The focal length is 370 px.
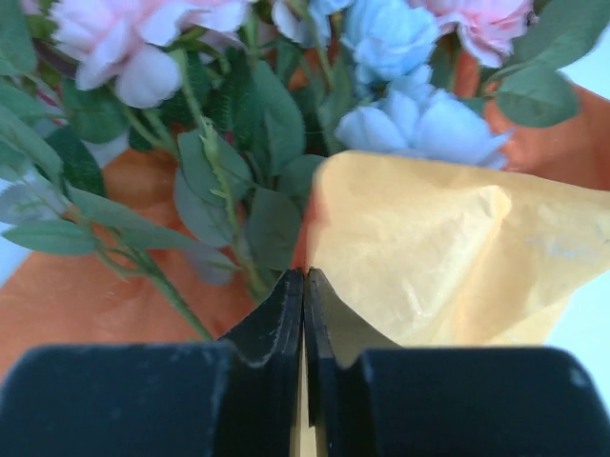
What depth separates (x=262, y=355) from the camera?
2.68 inches

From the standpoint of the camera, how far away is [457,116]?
156mm

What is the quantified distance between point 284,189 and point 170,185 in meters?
0.062

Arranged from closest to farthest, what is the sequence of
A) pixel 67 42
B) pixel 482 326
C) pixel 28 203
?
pixel 67 42 → pixel 28 203 → pixel 482 326

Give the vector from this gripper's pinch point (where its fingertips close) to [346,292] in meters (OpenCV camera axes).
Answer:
(0.018, 0.007, 0.005)

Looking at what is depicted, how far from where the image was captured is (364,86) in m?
0.175

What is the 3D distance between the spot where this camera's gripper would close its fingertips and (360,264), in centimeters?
2.6

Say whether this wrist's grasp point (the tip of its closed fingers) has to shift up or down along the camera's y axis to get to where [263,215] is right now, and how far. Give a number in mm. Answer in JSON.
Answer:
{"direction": "up", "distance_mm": 26}

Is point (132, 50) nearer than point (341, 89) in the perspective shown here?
Yes

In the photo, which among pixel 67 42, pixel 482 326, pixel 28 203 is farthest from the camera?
pixel 482 326

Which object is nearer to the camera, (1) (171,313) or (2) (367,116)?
(2) (367,116)

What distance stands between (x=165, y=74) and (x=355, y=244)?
9.9 cm

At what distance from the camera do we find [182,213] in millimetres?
162

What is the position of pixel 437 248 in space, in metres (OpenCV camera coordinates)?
(0.058, 0.006, 0.164)

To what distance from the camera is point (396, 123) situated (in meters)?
0.159

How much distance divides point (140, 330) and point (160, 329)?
0.42 inches

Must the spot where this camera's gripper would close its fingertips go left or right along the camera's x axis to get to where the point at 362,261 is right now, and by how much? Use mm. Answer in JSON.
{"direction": "right", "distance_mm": 25}

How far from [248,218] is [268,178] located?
0.026m

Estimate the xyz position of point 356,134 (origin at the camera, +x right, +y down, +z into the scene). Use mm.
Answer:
(23, -44, 166)

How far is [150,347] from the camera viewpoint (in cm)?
3.5

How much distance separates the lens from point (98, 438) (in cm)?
2.9

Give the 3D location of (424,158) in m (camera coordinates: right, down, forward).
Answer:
(0.052, -0.033, 0.162)

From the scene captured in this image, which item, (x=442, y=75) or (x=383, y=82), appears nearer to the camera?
(x=383, y=82)

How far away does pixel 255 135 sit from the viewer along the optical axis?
7.13 inches

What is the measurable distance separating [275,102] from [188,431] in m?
0.169

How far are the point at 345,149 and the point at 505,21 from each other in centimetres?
10.5

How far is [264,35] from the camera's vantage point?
0.186m
